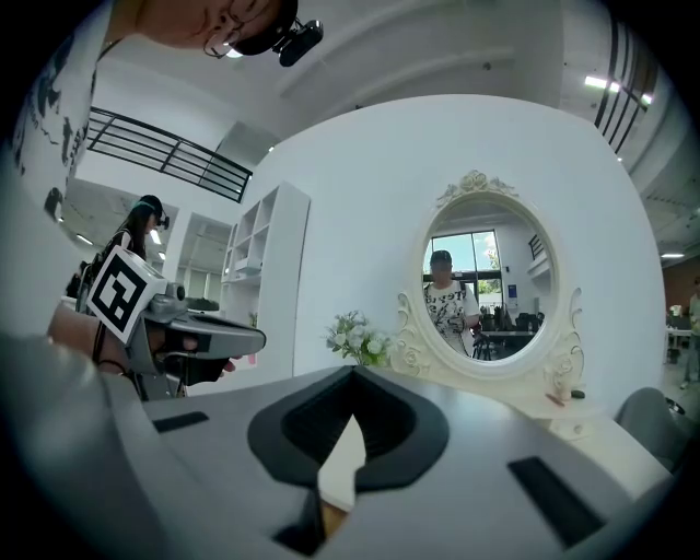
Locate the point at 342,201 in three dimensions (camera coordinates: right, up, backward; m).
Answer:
(-0.053, 0.465, -0.894)

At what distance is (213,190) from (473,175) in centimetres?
371.8

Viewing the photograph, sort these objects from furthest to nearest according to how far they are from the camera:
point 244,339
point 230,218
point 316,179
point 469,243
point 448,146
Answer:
point 230,218
point 316,179
point 448,146
point 469,243
point 244,339

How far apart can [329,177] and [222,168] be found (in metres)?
3.077

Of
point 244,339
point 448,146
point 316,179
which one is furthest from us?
point 316,179

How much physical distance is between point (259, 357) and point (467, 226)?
3.718 ft

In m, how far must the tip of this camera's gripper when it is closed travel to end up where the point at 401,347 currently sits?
0.512

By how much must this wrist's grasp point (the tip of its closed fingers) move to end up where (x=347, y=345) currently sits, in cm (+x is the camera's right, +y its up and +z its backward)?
(-0.9, -15.3, -41.7)

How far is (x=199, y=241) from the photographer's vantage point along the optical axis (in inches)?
112.23

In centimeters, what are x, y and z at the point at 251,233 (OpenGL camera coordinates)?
(-93.3, 45.4, -135.5)

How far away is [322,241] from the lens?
94.4 centimetres

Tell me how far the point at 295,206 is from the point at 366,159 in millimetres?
548

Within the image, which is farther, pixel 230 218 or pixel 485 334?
pixel 230 218

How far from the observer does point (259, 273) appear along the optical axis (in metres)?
0.886

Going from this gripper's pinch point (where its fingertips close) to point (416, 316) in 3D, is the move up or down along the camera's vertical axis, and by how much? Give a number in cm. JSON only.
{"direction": "down", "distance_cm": 6.3}

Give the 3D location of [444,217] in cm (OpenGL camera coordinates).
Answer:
(34.7, 24.6, -55.1)

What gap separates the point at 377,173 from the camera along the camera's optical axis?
0.774 m

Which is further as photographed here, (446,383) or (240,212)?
(240,212)

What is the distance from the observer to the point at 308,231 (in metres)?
1.049

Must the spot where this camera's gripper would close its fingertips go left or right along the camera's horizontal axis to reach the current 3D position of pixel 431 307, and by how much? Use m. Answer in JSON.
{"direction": "right", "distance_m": 0.283}

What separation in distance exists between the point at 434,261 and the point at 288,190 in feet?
3.246

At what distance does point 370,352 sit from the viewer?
52.7 cm

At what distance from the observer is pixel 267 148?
3.359 metres

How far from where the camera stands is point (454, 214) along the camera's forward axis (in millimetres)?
541

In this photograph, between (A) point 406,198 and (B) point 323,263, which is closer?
(A) point 406,198

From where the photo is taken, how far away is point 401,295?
58.4cm

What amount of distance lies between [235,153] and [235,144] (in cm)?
29.1
